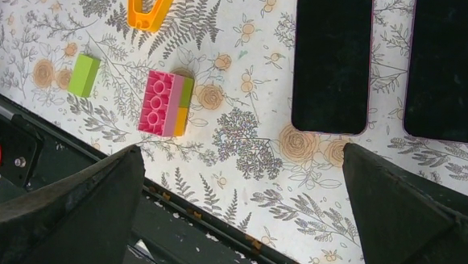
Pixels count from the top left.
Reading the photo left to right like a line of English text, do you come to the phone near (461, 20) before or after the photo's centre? after
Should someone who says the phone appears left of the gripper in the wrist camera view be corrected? yes
